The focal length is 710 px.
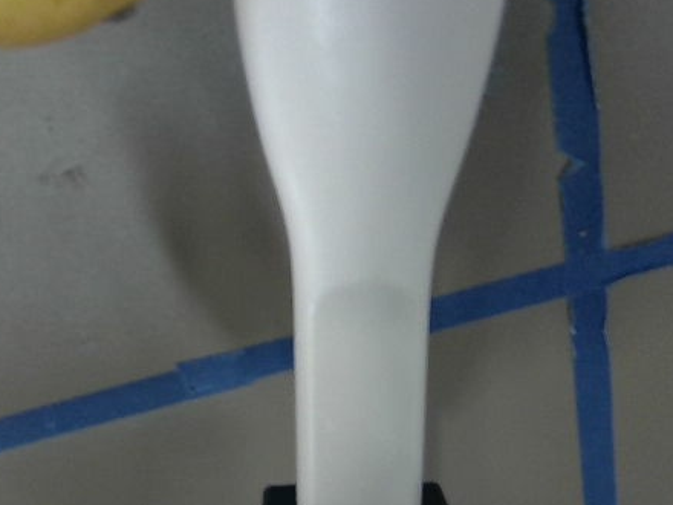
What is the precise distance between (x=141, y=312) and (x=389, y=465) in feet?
0.24

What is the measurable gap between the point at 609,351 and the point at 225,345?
10.1 cm

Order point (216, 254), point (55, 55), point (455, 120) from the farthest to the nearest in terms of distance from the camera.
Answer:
point (216, 254) → point (55, 55) → point (455, 120)

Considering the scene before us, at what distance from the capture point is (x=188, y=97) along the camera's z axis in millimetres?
145

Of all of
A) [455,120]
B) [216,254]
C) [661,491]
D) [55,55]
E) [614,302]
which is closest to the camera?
[455,120]

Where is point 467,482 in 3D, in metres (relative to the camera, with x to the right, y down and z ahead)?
(0.038, 0.066, 0.205)

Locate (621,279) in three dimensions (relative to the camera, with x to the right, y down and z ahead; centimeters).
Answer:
(7.1, 0.7, 18.1)

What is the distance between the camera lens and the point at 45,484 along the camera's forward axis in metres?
0.18

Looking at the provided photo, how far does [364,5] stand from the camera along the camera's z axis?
0.10m

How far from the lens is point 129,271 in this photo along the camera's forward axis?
0.16m

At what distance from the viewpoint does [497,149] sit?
16.1 cm

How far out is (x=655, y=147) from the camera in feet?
0.55

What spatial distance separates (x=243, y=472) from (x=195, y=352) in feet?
0.14

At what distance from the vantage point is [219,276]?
0.538ft

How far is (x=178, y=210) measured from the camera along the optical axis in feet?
0.51

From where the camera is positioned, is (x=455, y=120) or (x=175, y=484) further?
(x=175, y=484)

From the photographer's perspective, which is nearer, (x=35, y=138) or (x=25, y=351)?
(x=35, y=138)

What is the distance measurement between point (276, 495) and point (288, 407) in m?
0.04

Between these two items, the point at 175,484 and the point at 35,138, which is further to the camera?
the point at 175,484

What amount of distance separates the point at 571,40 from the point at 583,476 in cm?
12.6

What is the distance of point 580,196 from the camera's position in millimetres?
169

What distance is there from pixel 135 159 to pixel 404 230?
0.07 metres

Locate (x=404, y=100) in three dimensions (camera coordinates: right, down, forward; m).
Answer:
(0.010, -0.023, 0.108)
